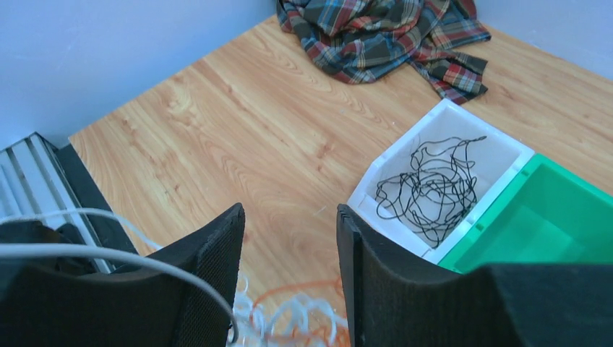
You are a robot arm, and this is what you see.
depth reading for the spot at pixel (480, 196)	373 mm
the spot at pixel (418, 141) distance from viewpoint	399 mm
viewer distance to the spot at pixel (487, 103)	487 mm
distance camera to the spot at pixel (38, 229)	293 mm
